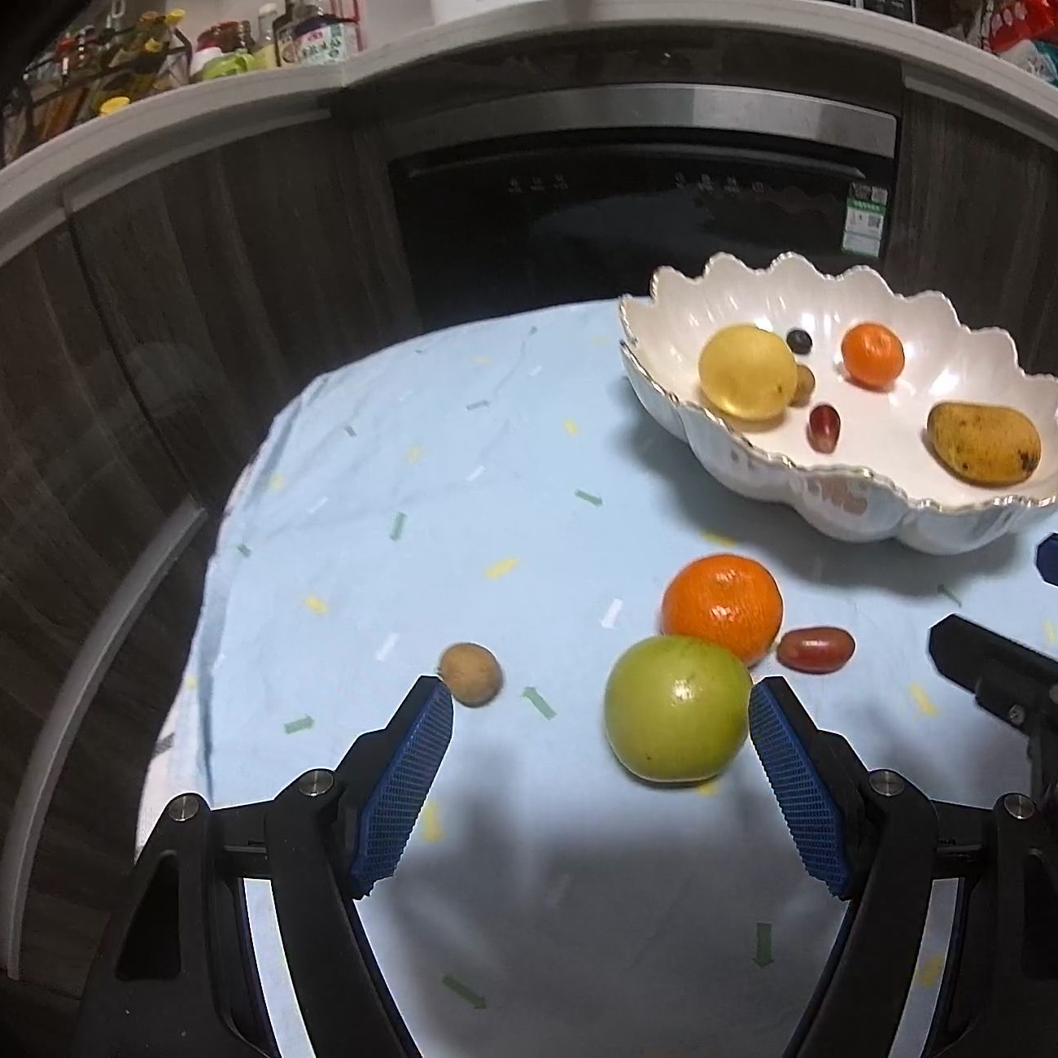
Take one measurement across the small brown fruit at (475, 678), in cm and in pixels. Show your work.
True size ≈ 2.5 cm
Edges: (452, 643), (490, 701)
Size in pixels = sqrt((490 - 452)^2 + (701 - 643)^2) = 69 px
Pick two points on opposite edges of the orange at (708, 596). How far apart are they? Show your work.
True size ≈ 4.4 cm
Edges: (669, 582), (781, 624)
Size in pixels = sqrt((781 - 669)^2 + (624 - 582)^2) = 120 px
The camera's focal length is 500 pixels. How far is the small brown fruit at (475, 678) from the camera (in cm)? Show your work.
Distance = focal length * true size / size in pixels = 500 * 2.5 / 69 = 18.1 cm
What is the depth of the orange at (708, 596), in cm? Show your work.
Distance = focal length * true size / size in pixels = 500 * 4.4 / 120 = 18.3 cm
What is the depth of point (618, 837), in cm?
14.5
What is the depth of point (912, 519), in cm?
16.2
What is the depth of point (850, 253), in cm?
42.6
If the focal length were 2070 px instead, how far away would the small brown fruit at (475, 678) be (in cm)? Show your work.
Distance = focal length * true size / size in pixels = 2070 * 2.5 / 69 = 75.0 cm
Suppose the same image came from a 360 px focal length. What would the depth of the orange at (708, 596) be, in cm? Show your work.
Distance = focal length * true size / size in pixels = 360 * 4.4 / 120 = 13.2 cm
